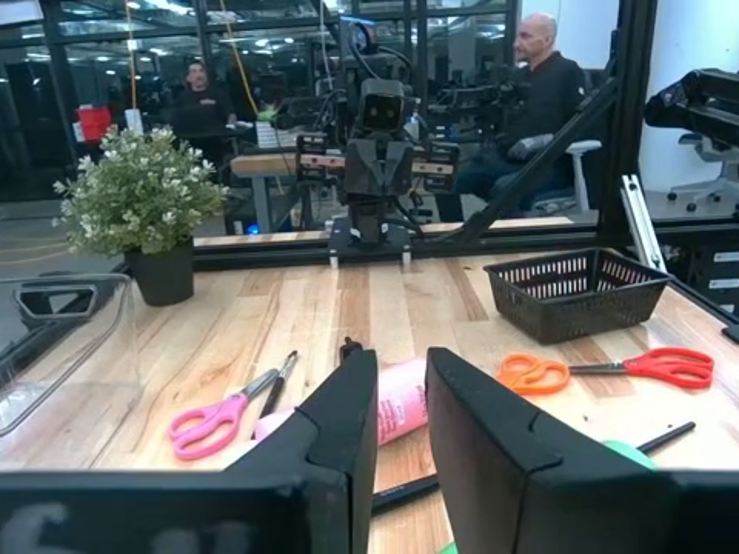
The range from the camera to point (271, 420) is 34.4 centimeters.
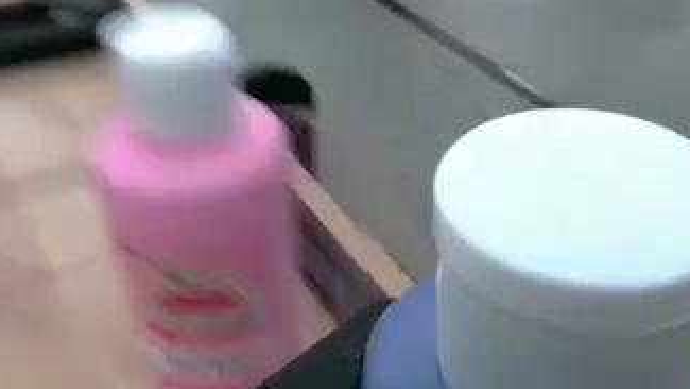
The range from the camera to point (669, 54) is 238.4 centimeters.
